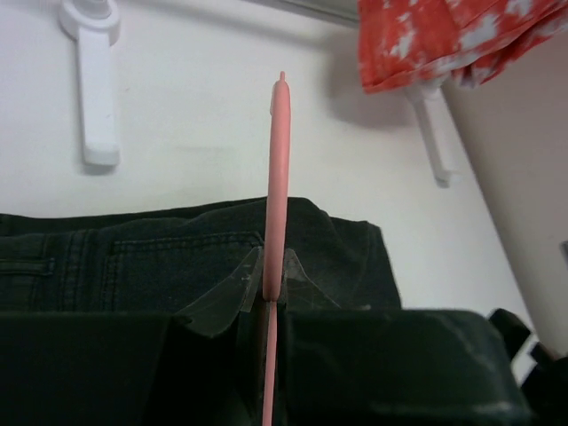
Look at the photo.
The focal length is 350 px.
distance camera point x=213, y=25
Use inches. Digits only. 18.4
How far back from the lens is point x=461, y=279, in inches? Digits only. 20.2
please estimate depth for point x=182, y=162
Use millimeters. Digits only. 379
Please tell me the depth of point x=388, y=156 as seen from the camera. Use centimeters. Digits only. 53.3
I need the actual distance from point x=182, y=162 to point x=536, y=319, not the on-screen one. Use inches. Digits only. 23.2
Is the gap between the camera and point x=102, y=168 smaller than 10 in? no
